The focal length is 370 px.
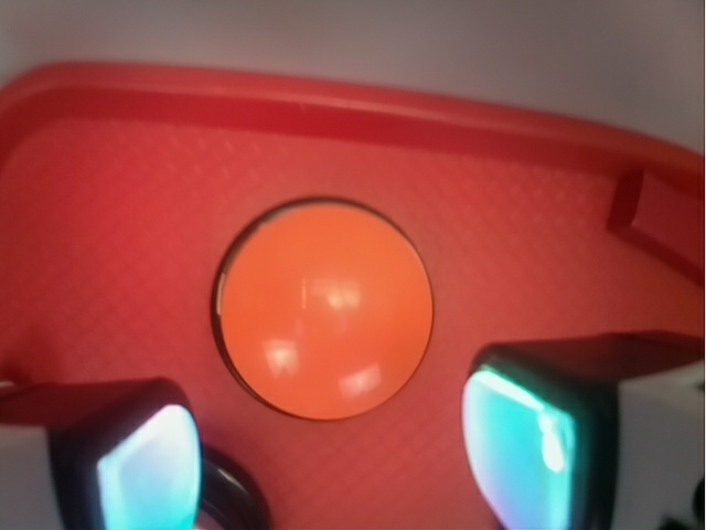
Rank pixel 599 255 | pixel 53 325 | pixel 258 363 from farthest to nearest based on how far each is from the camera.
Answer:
pixel 599 255
pixel 53 325
pixel 258 363

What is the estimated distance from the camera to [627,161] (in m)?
0.159

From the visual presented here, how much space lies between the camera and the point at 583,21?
0.361ft

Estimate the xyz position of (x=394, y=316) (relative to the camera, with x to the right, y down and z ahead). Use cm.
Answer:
(2.0, 1.5, 12.3)

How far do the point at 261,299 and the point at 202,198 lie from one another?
0.060 metres

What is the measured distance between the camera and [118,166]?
148 mm

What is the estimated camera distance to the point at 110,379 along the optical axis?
145mm

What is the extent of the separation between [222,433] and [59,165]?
13.2cm

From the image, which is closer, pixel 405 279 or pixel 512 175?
pixel 405 279

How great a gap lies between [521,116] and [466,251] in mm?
62

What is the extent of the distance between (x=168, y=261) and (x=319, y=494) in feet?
0.382

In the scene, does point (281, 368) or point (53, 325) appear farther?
point (53, 325)

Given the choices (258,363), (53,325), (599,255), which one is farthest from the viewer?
(599,255)

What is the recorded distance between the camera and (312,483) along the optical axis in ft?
0.492

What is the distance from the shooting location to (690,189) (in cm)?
16.8

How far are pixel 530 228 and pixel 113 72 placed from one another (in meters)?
0.188

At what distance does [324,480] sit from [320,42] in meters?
0.173

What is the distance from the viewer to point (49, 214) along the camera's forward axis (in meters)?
0.144

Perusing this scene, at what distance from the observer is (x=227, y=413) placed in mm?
148

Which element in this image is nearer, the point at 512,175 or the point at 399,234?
the point at 399,234

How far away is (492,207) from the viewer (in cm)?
16.2

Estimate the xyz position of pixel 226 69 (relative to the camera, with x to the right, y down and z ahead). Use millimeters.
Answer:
(-43, -80, 140)

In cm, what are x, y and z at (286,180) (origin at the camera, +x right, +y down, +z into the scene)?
(-2.1, -3.8, 15.4)
